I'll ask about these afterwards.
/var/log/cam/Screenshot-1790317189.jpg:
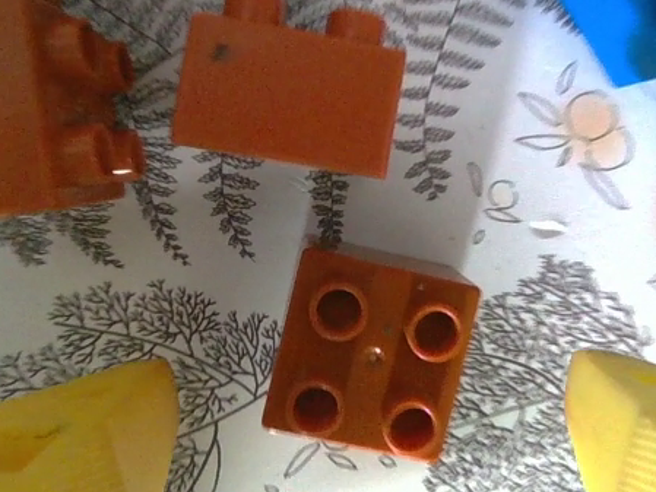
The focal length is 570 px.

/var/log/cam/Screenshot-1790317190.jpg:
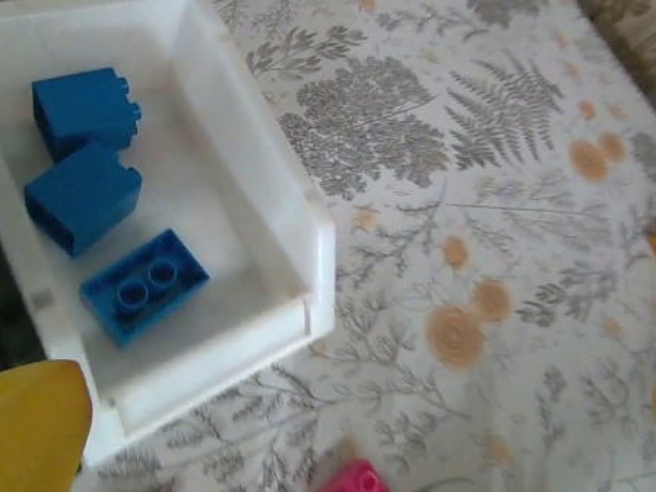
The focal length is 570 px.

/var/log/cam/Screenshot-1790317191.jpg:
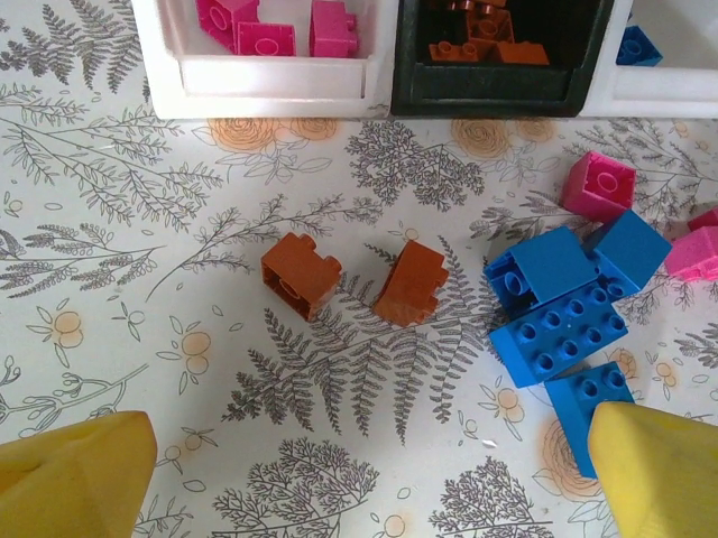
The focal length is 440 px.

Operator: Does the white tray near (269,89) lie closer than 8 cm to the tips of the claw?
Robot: No
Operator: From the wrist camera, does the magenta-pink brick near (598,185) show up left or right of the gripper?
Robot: Right
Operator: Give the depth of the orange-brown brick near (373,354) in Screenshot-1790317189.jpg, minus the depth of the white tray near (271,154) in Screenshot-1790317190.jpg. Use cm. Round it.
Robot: -17 cm
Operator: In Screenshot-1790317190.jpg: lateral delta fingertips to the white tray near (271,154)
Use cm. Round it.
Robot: 4 cm to the left
